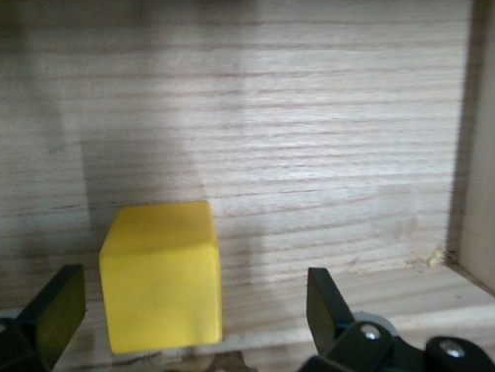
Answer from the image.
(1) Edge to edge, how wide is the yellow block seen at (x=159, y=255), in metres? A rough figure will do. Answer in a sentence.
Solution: The yellow block seen at (x=159, y=255) has a width of 0.05 m.
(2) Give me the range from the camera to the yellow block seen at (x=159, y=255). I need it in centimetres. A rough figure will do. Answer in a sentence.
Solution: Measured from the camera, the yellow block seen at (x=159, y=255) is 15 cm away.
